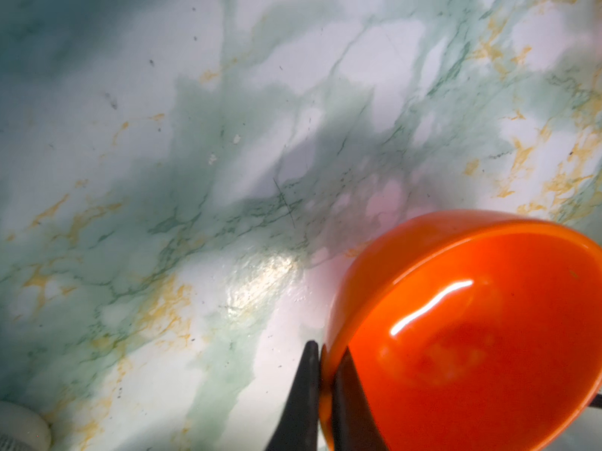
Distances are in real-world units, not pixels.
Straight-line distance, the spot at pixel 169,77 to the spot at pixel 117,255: 0.074 meters.
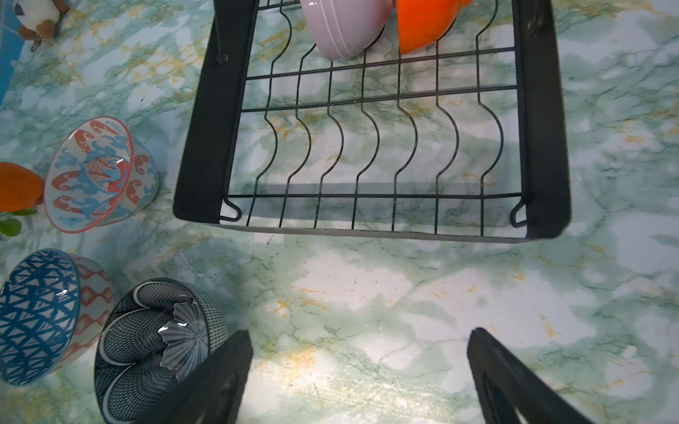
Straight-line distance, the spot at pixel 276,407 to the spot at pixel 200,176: 0.211 meters.
